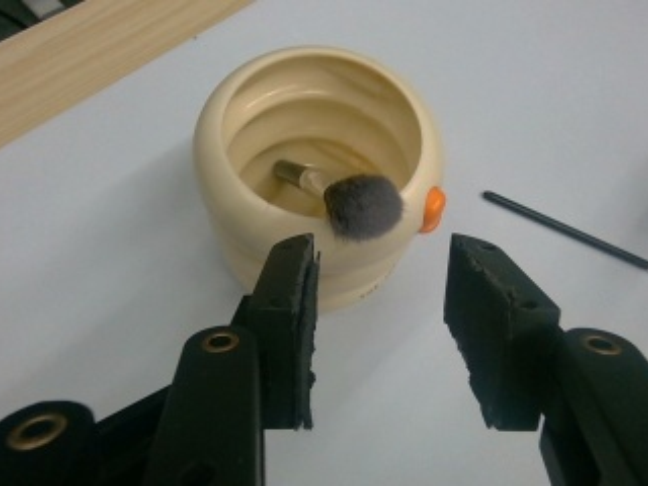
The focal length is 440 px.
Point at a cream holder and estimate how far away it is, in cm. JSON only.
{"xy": [312, 106], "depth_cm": 21.9}
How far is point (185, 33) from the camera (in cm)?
33.9
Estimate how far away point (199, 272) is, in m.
0.244
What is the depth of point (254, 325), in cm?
7.7
